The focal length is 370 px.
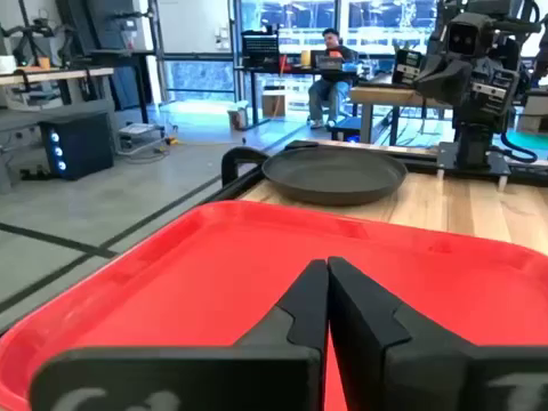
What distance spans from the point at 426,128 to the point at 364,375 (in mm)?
3804

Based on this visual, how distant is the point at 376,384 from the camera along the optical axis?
6.2 cm

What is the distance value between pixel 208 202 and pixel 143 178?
274.4 centimetres

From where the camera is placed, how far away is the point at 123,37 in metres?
3.984

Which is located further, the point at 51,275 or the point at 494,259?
the point at 51,275

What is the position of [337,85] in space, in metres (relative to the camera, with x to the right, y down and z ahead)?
(0.663, -1.254, 3.831)

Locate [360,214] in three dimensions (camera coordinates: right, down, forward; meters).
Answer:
(0.127, 0.013, 0.538)

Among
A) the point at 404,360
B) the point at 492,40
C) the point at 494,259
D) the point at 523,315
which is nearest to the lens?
the point at 404,360

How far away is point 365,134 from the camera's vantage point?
2.049 metres

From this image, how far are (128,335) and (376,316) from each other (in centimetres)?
31.1

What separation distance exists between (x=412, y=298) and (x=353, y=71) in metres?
3.698

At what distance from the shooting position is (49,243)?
2.146 m

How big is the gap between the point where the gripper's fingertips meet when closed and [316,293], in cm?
3.0

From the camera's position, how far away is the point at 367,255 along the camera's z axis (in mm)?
434

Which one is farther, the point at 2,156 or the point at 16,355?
the point at 2,156

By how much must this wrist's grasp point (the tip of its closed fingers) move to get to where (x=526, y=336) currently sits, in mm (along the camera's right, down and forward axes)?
(204, 93, 197)

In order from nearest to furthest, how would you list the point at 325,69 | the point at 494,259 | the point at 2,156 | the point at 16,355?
the point at 16,355 < the point at 494,259 < the point at 2,156 < the point at 325,69

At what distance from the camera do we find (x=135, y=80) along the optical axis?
407.2 centimetres

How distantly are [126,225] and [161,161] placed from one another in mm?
1333

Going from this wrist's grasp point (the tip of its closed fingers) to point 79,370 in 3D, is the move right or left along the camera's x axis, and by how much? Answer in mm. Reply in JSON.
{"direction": "left", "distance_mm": 34}

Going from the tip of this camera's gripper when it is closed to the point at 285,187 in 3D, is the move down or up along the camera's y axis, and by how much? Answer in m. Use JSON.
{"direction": "up", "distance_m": 0.048}

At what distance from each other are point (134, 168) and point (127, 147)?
16.91 inches

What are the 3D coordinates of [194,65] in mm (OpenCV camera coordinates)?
(-1034, -1834, 4907)

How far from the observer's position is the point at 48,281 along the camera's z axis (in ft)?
5.913

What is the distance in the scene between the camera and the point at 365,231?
1.529ft

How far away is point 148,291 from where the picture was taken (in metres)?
0.385

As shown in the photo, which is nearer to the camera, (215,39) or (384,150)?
(384,150)
